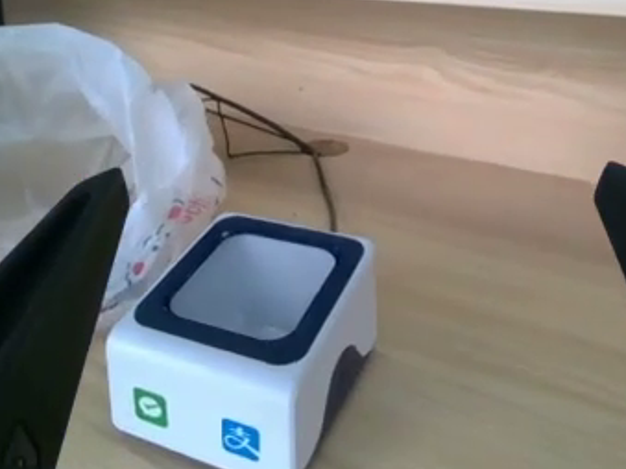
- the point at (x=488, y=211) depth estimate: 48.3 centimetres
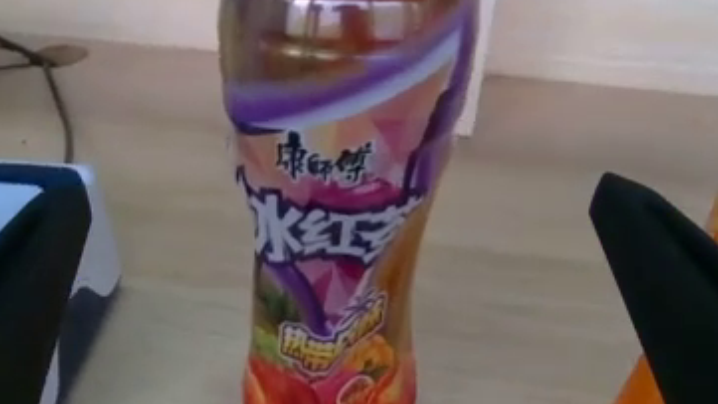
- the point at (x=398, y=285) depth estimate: 19.7 centimetres
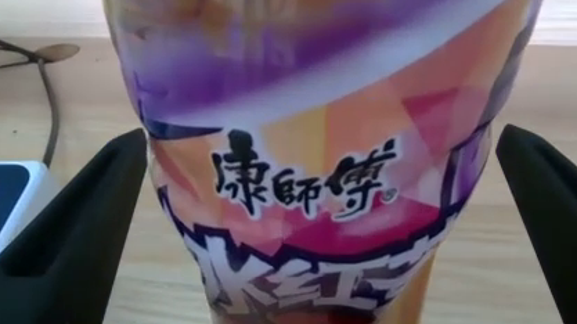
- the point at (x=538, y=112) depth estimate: 31.9 centimetres
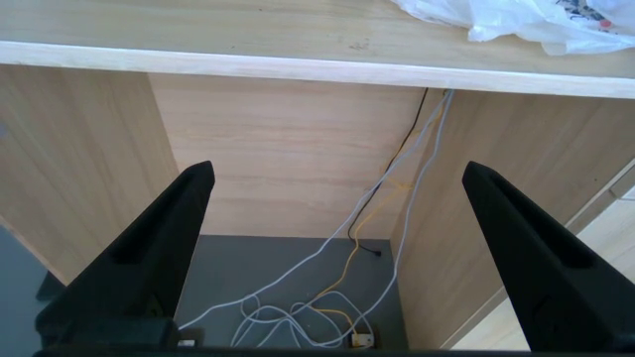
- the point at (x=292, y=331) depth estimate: 105.5 centimetres
